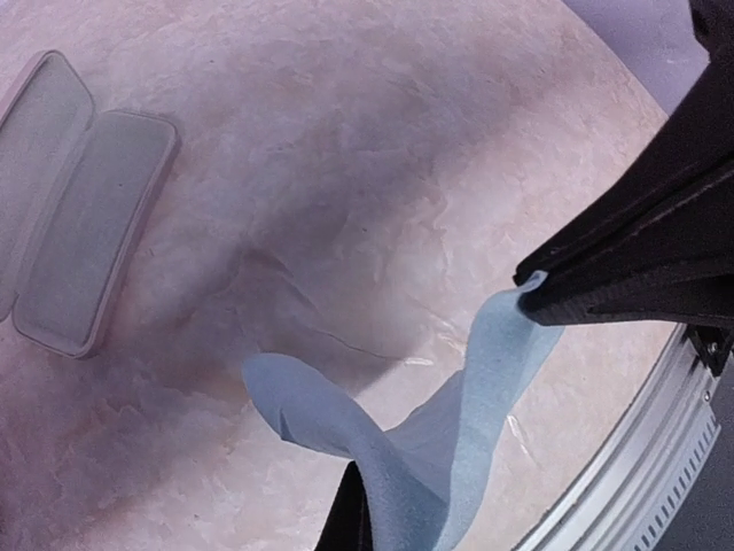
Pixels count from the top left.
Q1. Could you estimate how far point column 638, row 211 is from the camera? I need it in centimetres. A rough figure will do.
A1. Somewhere near 6 cm.

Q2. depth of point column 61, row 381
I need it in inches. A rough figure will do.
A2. 8 in.

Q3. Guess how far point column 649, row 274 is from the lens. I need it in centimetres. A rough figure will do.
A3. Maybe 6 cm.

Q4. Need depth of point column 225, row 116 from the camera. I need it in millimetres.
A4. Roughly 260 mm from the viewpoint.

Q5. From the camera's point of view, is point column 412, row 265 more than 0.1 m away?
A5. yes

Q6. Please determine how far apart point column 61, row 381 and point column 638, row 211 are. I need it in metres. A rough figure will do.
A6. Approximately 0.28 m.

